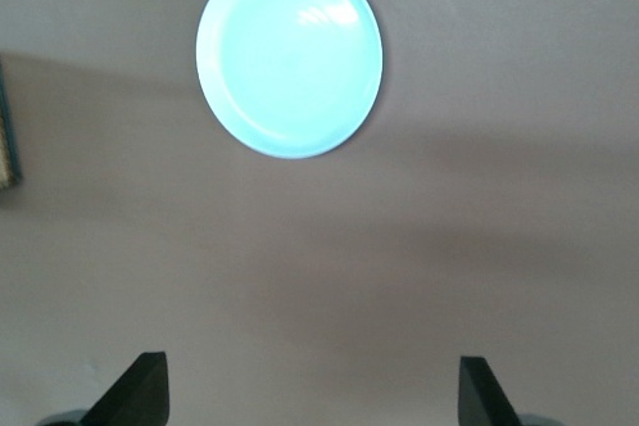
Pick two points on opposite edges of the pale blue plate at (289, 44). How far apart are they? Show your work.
Real span: about 18.4 cm
Edge pixels: (196, 55), (381, 55)
Span in pixels = 381 - 196 = 185 px
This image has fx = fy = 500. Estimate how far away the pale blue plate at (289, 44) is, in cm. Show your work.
Distance = focal length * real span / span in pixels = 500 * 18.4 / 185 = 49.7 cm
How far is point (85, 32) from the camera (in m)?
0.531
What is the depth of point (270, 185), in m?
0.522
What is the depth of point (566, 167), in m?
0.442
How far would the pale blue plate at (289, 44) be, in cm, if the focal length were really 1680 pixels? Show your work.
Distance = focal length * real span / span in pixels = 1680 * 18.4 / 185 = 167.1 cm
